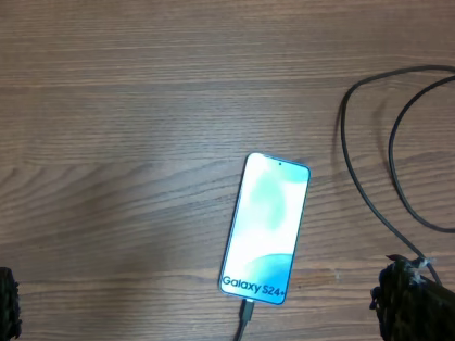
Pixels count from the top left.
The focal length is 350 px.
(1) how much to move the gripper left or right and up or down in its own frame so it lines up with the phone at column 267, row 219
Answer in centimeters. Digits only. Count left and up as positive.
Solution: [-8.9, -15.8]
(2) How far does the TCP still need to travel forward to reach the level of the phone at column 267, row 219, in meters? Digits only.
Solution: 0.255
